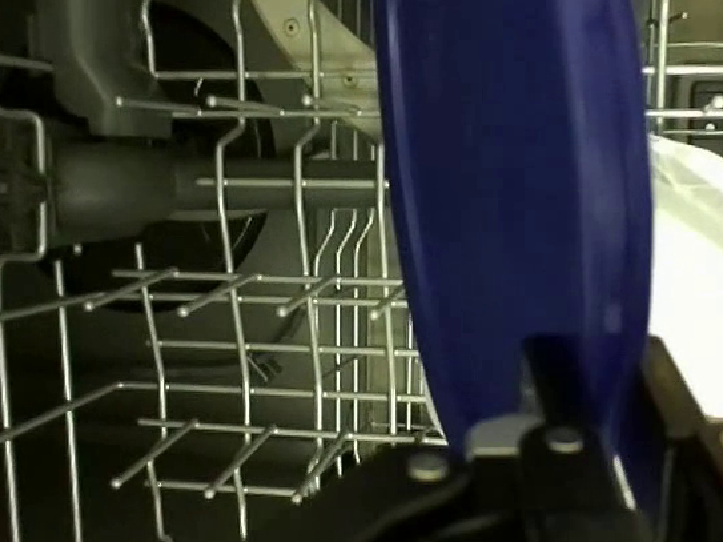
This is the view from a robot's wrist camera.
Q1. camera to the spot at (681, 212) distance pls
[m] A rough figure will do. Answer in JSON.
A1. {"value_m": 0.36}

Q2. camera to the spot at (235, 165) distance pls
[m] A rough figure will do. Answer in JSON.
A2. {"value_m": 0.48}

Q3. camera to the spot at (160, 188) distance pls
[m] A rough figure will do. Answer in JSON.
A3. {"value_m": 0.48}

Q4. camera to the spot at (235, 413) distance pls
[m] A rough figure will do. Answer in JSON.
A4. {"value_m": 0.53}

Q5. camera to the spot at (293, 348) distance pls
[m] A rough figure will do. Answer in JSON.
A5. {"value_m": 0.51}

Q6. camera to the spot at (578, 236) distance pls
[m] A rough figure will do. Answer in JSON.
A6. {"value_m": 0.15}

